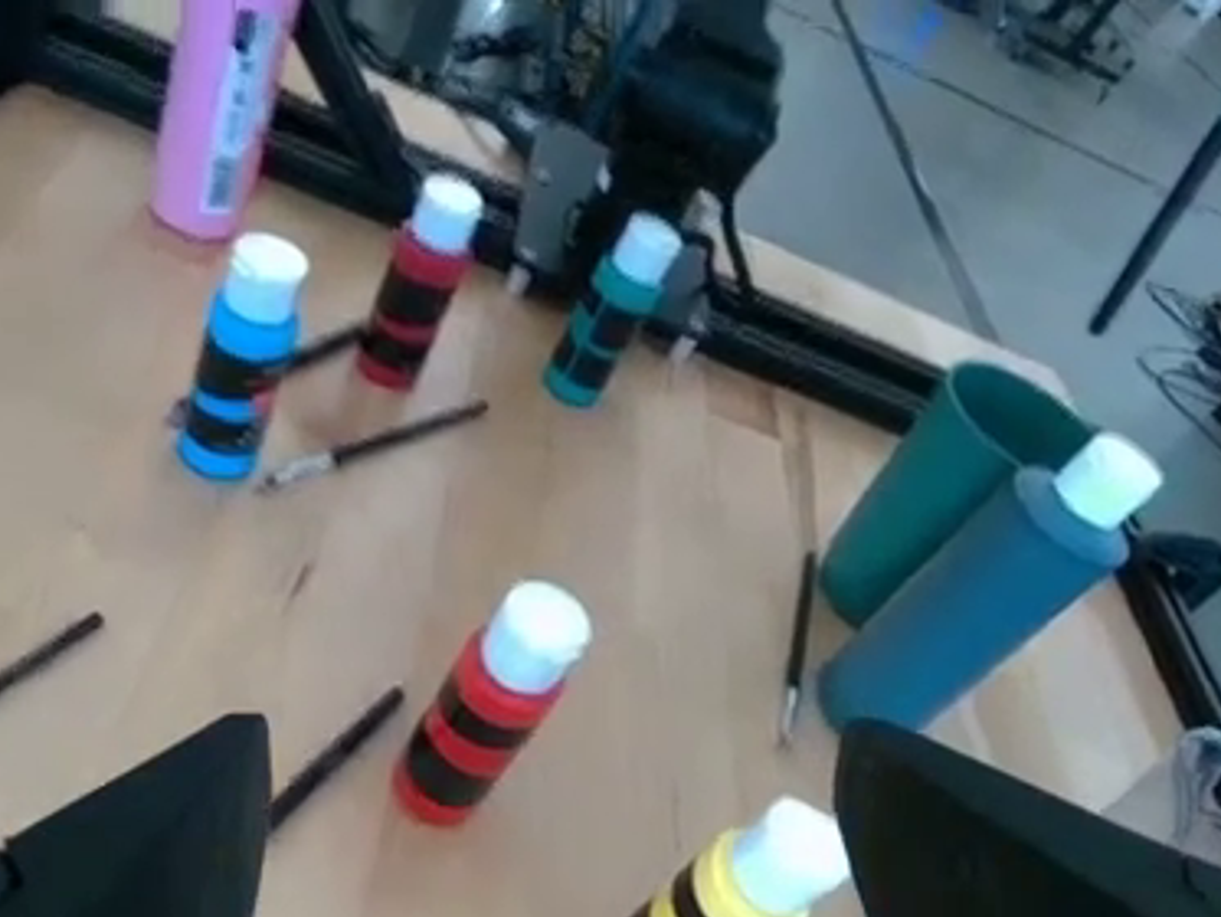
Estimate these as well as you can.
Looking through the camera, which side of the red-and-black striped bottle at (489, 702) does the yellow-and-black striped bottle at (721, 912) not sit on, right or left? left
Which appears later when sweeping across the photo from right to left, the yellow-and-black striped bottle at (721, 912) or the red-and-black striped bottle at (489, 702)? the red-and-black striped bottle
